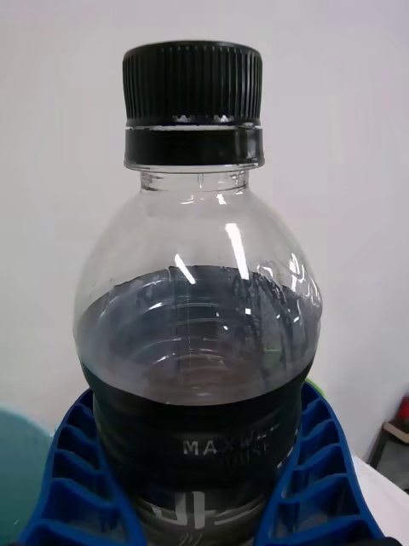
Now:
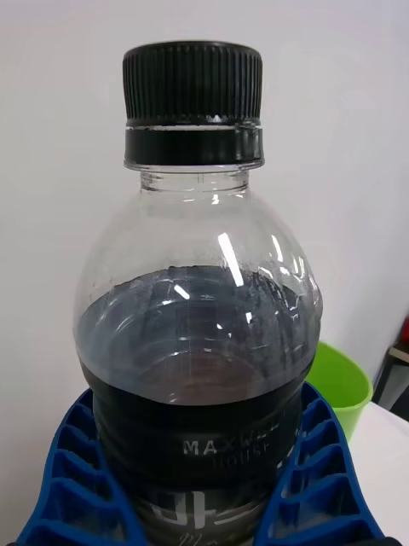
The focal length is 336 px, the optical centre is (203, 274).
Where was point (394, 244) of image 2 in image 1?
[384, 319]
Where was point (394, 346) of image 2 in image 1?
[389, 422]
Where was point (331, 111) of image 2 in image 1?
[321, 211]
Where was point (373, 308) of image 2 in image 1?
[363, 373]
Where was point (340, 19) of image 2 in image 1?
[328, 159]
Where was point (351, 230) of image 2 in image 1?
[338, 298]
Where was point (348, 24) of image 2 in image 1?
[335, 162]
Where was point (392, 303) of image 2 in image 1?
[384, 374]
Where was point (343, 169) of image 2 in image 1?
[331, 250]
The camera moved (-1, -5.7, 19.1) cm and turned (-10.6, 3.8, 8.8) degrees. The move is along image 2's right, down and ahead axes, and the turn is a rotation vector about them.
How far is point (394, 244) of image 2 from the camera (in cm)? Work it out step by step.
Same point in image 1: (384, 319)
Lens distortion: small
Without the rotation = (384, 319) rotated by (10.6, -3.8, -8.8) degrees = (356, 231)
Shift in x = 356 - 394 = -38 px
Pixels from centre = 356 - 203 = 153 px
Depth = (focal length * move right - pixels from centre * move ahead) / shift = (336 * (-1) - 153 * 19.1) / (-38) = (-336 - 2922.3) / (-38) = -3258.3 / (-38) = 85.7 cm
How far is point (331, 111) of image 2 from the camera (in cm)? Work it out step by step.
Same point in image 1: (321, 211)
Lens distortion: small
Without the rotation = (321, 211) rotated by (10.6, -3.8, -8.8) degrees = (286, 129)
Shift in x = 286 - 331 = -45 px
Pixels from centre = 286 - 203 = 83 px
Depth = (focal length * move right - pixels from centre * move ahead) / shift = (336 * (-1) - 83 * 19.1) / (-45) = (-336 - 1585.3) / (-45) = -1921.3 / (-45) = 42.7 cm
